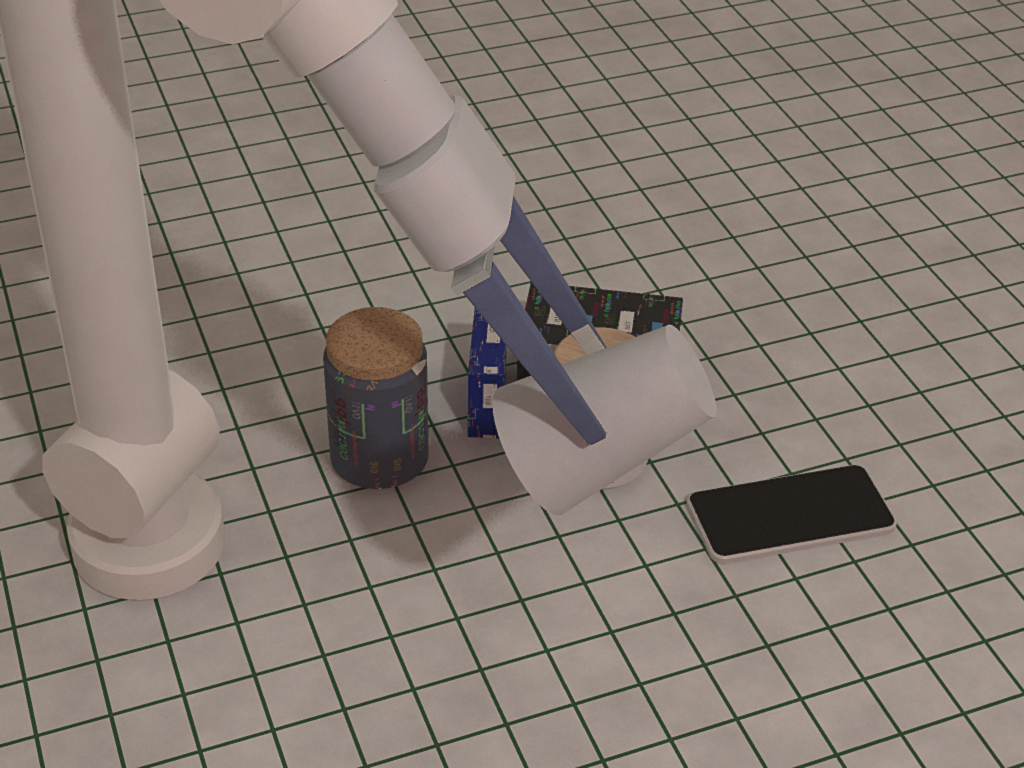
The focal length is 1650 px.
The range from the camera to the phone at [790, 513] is 1.28 metres.
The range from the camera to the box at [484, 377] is 1.30 metres.
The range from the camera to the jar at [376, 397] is 1.23 metres.
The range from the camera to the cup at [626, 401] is 0.90 metres.
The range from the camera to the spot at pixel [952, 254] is 1.55 metres.
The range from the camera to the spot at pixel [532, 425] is 0.92 metres.
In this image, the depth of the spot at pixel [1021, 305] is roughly 1.49 metres.
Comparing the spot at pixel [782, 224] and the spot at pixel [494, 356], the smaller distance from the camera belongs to the spot at pixel [494, 356].
